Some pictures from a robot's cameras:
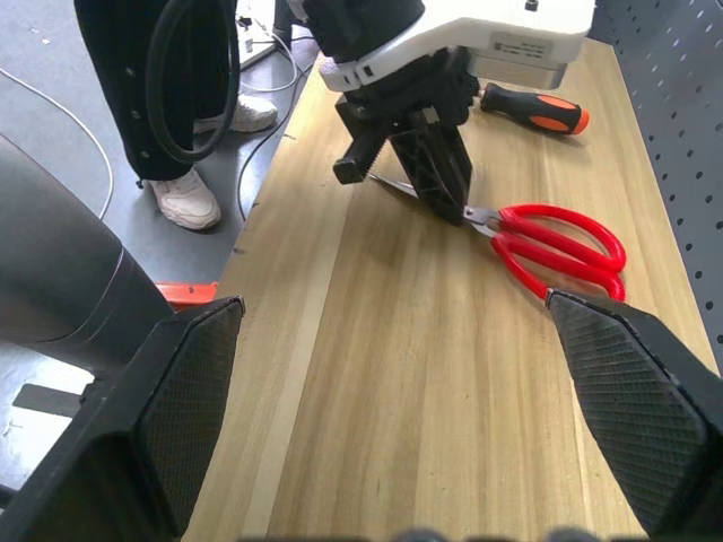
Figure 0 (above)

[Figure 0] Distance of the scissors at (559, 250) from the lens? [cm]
26.4 centimeters.
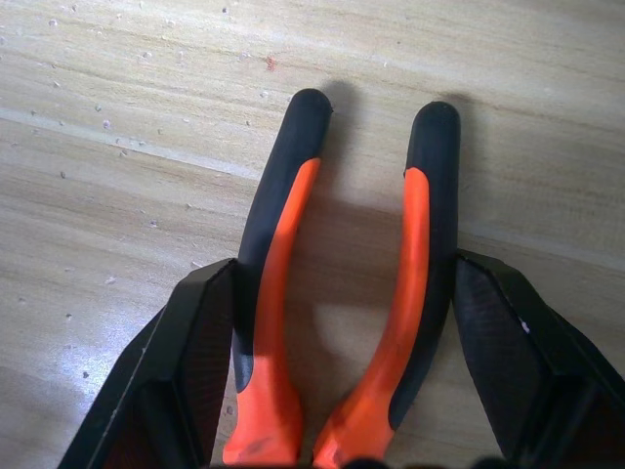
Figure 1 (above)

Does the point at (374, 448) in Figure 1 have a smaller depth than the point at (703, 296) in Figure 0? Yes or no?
Yes.
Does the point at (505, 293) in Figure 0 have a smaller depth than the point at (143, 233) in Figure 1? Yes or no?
No.
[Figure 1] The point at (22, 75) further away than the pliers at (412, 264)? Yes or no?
Yes.
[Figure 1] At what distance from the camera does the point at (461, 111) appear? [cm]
11.0 centimeters.
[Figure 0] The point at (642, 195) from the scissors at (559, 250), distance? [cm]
12.0 centimeters.
